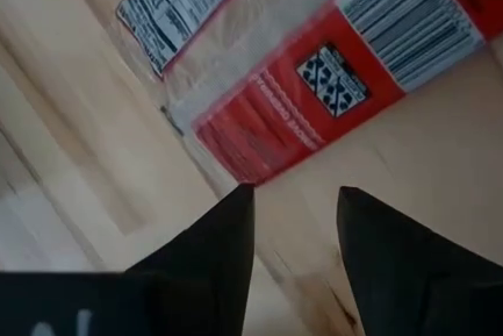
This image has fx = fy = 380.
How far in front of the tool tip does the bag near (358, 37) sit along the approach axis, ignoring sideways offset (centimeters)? 4
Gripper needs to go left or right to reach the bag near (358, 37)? right
